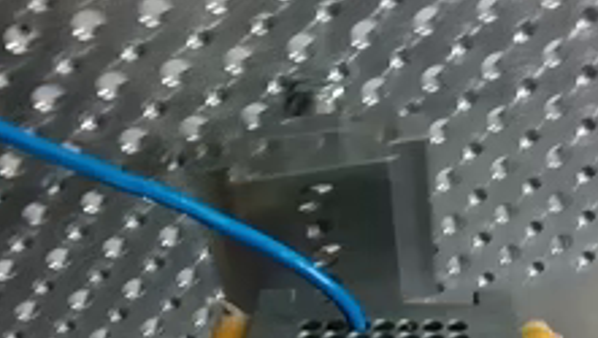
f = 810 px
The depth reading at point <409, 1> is 25.1 centimetres.
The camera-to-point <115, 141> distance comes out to 27.4 centimetres.
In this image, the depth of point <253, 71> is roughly 26.2 centimetres.
